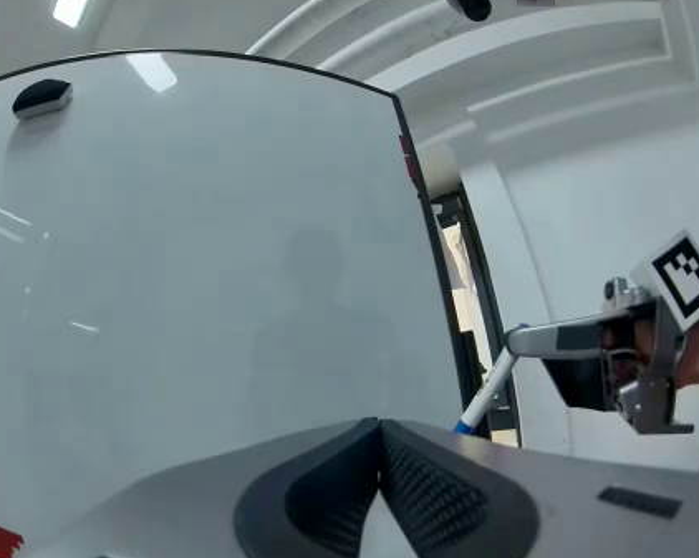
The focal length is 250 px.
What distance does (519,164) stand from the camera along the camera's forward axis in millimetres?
621

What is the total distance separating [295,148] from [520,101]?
32.78 inches

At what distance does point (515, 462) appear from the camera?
5.2cm

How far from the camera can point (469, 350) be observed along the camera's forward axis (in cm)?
33.0

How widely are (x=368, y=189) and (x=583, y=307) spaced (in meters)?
0.58

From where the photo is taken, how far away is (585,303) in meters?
0.46

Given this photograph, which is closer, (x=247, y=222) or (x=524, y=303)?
(x=247, y=222)

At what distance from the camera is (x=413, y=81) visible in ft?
2.50

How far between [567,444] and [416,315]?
515mm

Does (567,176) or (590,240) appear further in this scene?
(567,176)

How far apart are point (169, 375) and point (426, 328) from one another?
0.31m

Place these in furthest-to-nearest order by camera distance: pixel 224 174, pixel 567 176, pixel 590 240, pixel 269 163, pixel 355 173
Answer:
pixel 567 176 → pixel 590 240 → pixel 355 173 → pixel 269 163 → pixel 224 174

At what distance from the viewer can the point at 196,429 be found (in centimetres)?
20.4

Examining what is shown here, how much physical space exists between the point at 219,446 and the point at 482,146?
0.90 metres

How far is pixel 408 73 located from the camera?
73.7 centimetres

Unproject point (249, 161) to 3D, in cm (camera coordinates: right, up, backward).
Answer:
(-14.3, 16.7, -33.1)

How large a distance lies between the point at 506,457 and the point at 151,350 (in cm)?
29.6

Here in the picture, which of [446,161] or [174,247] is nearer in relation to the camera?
[174,247]

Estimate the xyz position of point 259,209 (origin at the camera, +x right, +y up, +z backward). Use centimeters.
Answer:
(-11.6, 8.9, -31.1)

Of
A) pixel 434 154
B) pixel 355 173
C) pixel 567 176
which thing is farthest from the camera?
pixel 434 154

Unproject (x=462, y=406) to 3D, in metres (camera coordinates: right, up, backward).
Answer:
(0.155, -0.178, -0.299)

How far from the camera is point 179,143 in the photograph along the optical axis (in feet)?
1.00

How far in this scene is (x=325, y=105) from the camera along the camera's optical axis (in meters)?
0.43
